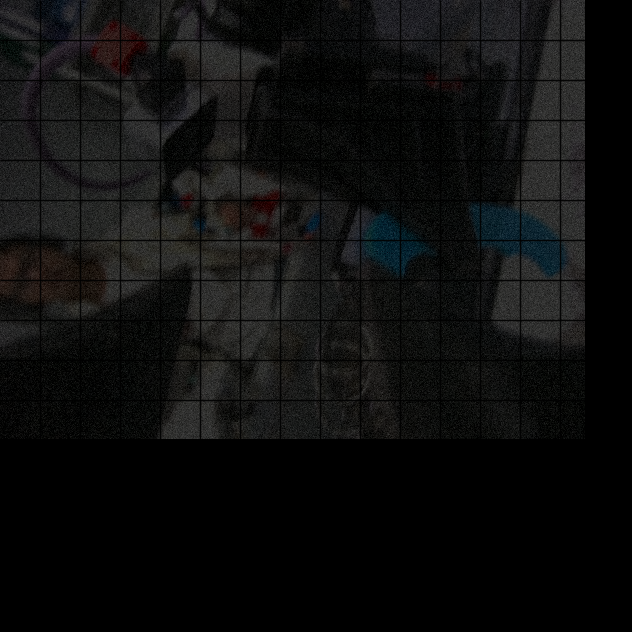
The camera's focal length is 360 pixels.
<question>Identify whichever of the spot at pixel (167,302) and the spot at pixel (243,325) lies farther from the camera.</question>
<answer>Looks like the spot at pixel (243,325).</answer>
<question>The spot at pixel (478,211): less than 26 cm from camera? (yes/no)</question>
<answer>Yes.</answer>
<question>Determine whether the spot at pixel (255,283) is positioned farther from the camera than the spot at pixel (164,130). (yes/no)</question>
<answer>Yes.</answer>
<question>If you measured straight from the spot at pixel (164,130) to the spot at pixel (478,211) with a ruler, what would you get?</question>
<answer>15.7 cm or so.</answer>
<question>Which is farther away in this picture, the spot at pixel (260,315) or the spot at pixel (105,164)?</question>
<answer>It's the spot at pixel (105,164).</answer>
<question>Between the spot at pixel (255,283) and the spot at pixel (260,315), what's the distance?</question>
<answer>Straight line: 10.1 cm.</answer>
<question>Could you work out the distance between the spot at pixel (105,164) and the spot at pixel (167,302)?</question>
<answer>I get 261.6 cm.</answer>
